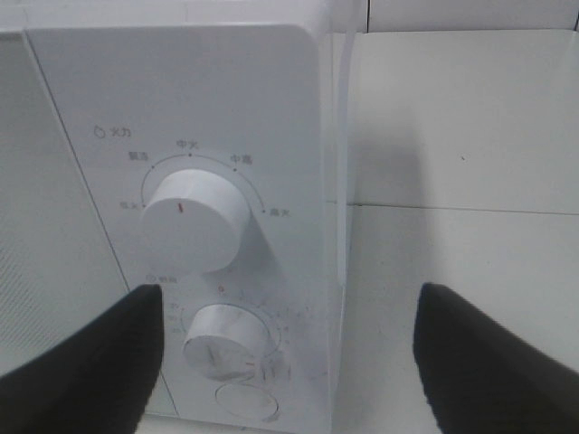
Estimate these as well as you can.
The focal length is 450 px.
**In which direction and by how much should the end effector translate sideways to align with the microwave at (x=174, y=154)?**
4.0cm left, roughly.

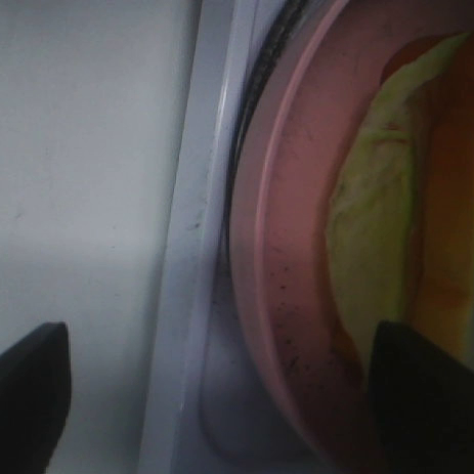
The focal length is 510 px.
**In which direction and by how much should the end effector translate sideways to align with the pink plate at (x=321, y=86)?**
3.8cm right, roughly.

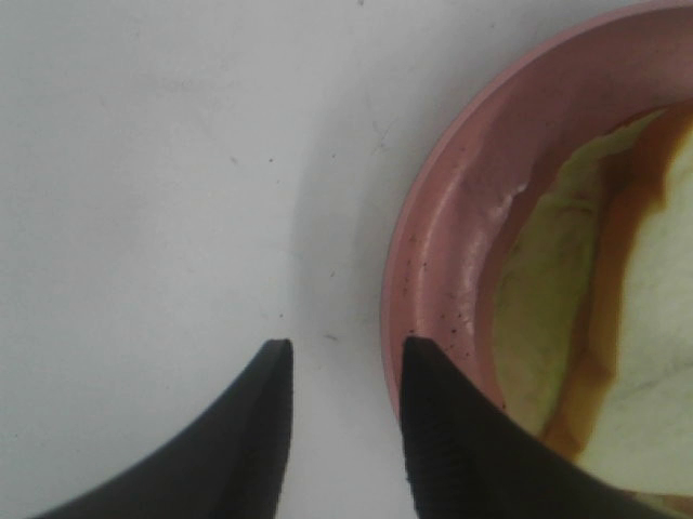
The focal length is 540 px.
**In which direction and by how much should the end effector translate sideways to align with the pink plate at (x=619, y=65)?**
9.9cm right, roughly.

